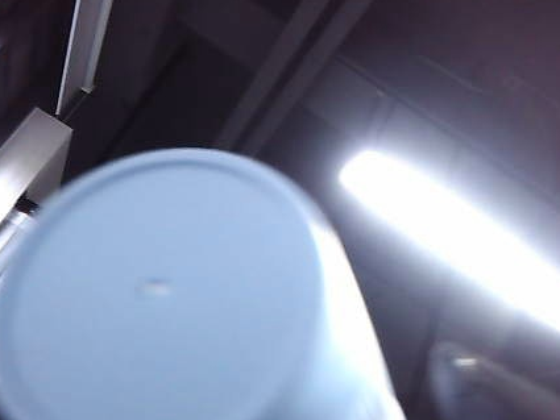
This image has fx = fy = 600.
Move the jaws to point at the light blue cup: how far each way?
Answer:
1 cm to the left, then 3 cm up.
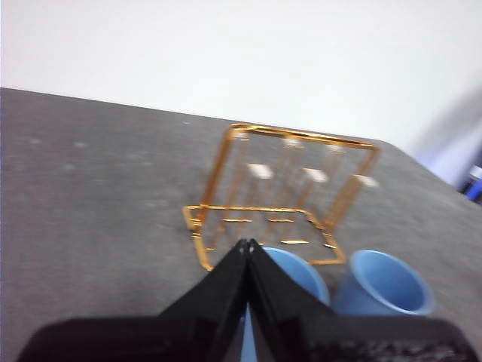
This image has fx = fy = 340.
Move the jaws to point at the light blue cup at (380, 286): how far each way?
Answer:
15 cm to the right, then 18 cm down.
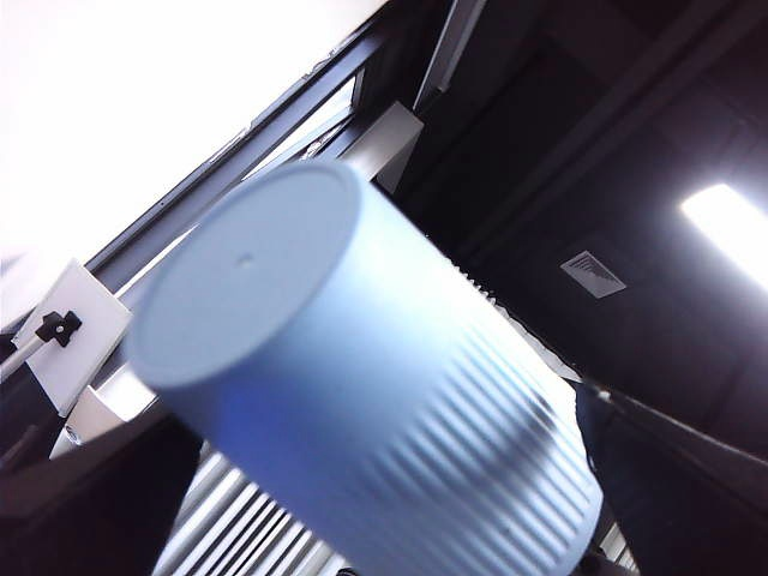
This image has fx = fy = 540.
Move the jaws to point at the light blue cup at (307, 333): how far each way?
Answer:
1 cm to the left, then 3 cm up.
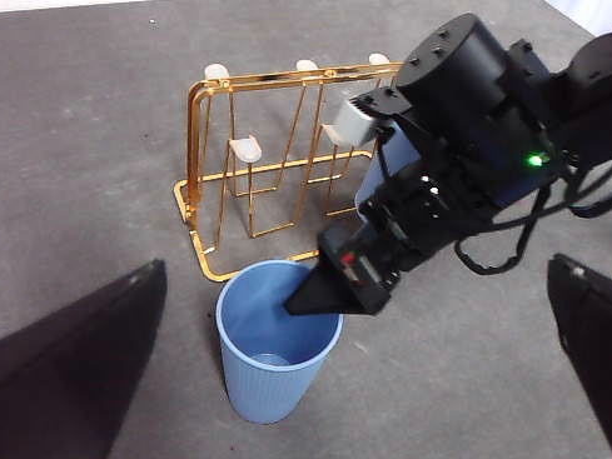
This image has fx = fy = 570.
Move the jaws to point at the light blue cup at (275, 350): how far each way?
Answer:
7 cm to the left, then 23 cm down.
